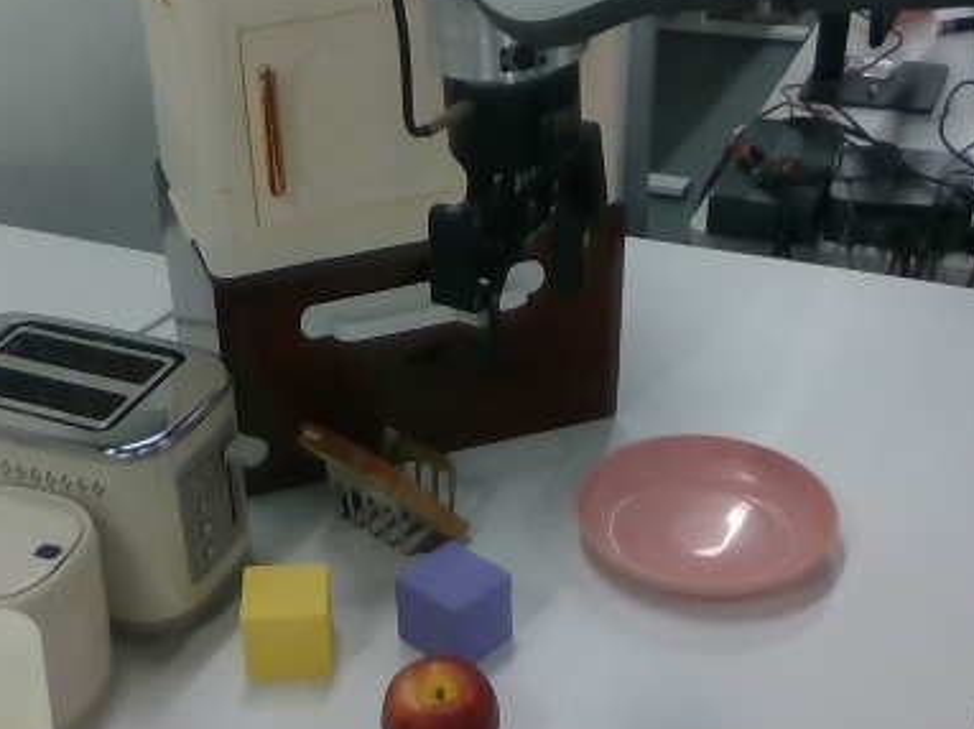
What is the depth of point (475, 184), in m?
0.873
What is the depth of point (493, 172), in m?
0.861
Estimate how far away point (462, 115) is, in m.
0.857
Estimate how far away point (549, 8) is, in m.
0.684
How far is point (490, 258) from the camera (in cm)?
88.6
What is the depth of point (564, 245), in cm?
95.9
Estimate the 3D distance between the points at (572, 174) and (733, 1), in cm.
30.3
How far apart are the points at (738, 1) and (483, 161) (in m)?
0.232
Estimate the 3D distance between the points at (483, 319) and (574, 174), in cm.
12.3
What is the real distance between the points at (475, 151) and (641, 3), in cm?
20.2
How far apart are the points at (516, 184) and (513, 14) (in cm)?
19.2
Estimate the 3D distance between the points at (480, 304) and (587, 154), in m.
0.121
